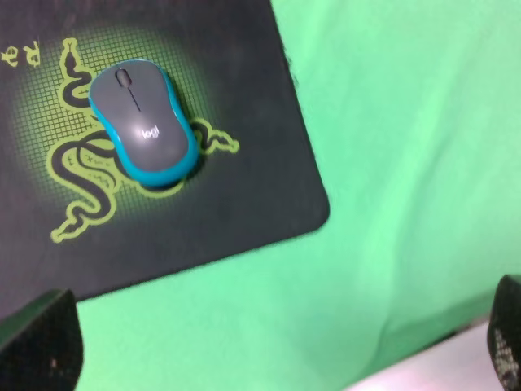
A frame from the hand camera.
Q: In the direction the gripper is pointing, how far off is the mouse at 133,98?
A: 22.8 centimetres
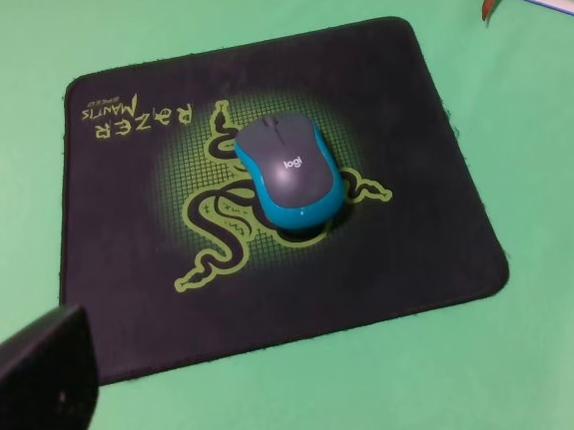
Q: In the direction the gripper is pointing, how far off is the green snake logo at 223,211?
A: 25.4 centimetres
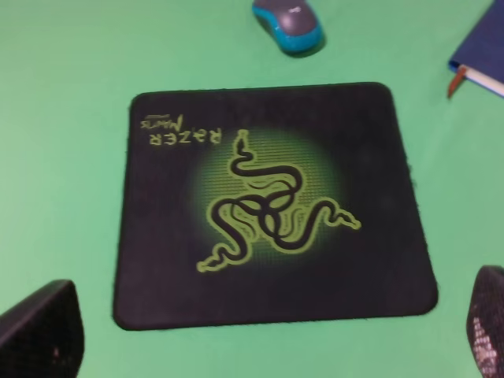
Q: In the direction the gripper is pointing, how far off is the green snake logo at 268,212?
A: 28.4 centimetres
